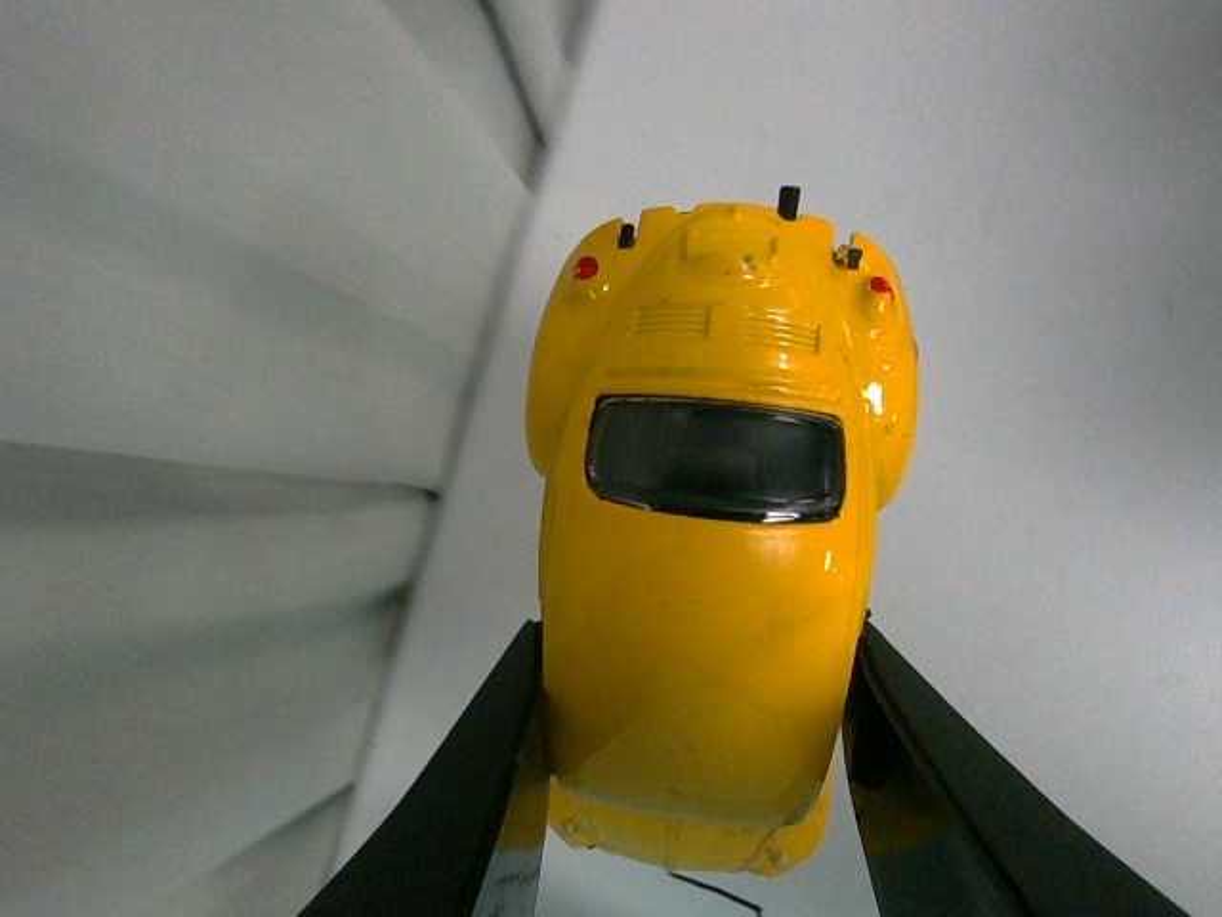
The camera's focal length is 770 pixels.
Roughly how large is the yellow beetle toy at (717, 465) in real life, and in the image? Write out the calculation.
Actual size ≈ 8.0 cm
Opposite edges: (693, 867), (734, 204)
Size in pixels = sqrt((734 - 693)^2 + (867 - 204)^2) = 664 px
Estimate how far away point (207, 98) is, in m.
0.140
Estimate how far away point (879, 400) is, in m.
0.087
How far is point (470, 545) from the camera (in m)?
0.306
